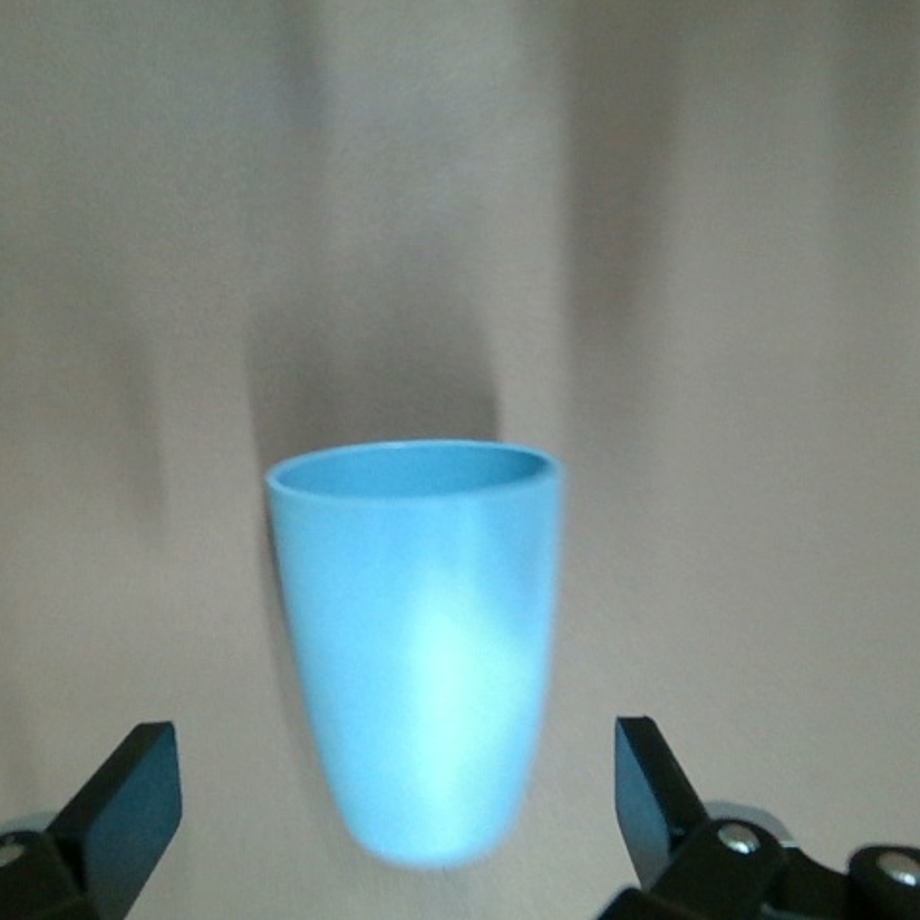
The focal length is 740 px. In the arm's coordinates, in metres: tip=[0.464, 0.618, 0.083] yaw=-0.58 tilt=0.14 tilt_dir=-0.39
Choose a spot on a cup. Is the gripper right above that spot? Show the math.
Cup: at (413, 643)
Where the gripper would land: (389, 684)
Offset right in the image ≈ 0.006 m
Offset up in the image ≈ 0.011 m
Image right, in the arm's axes = (cos(yaw), sin(yaw)) = (cos(-0.58), sin(-0.58)) = (0.836, -0.548)
Image up, in the arm's axes = (-sin(yaw), cos(yaw)) = (0.548, 0.836)
Move = offset right × image right + offset up × image up = 0.006 × (0.836, -0.548) + 0.011 × (0.548, 0.836) = (0.011, 0.006) m
New position = tip + move = (0.464, 0.618) + (0.011, 0.006) = (0.475, 0.624) m
Length of the move = √(0.011² + 0.006²) = 0.013 m
Lined up (within 0.02 m)? 0.013 < 0.02, so yes
